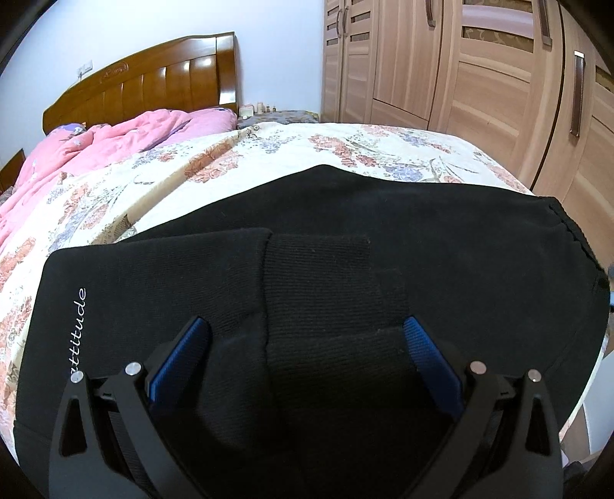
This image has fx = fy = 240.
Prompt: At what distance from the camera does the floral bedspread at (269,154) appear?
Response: 31.7 cm

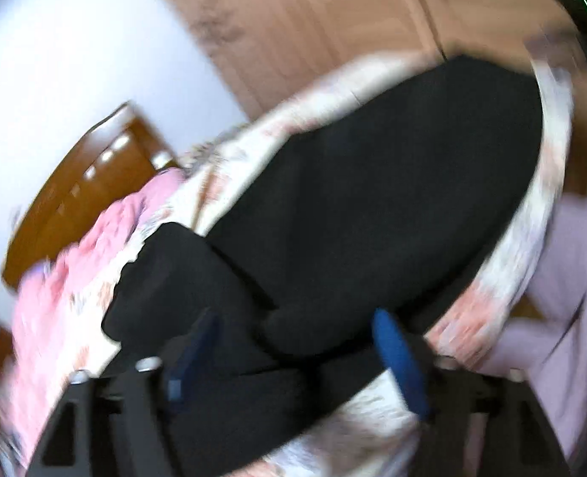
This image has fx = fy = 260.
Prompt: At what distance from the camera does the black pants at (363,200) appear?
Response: 20.7 cm

